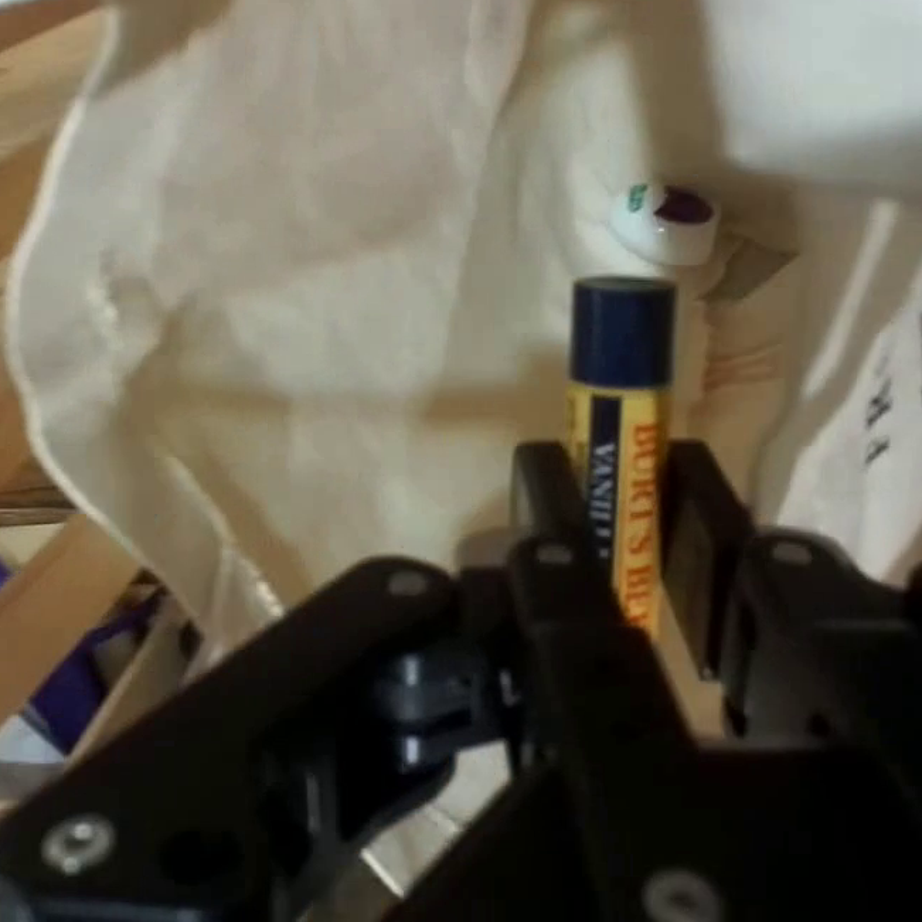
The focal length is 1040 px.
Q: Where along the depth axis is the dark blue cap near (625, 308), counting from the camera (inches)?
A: 6.3 inches.
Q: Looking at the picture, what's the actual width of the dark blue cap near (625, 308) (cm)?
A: 1.6 centimetres.
